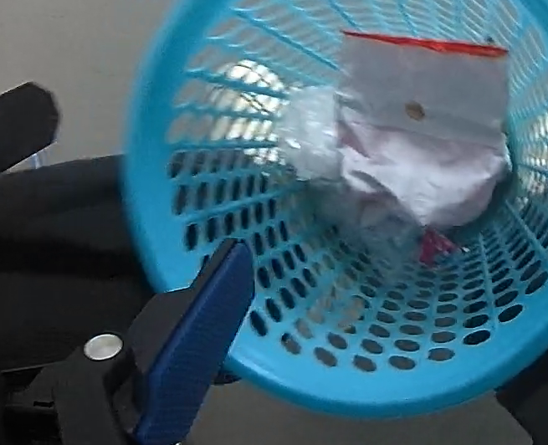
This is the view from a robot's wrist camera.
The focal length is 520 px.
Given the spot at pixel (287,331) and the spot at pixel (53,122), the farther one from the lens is the spot at pixel (287,331).
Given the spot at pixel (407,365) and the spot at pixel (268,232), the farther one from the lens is the spot at pixel (268,232).
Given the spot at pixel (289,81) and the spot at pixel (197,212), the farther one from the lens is the spot at pixel (289,81).
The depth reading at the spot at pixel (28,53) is 67 cm.
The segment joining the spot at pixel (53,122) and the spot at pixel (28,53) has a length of 65 cm.
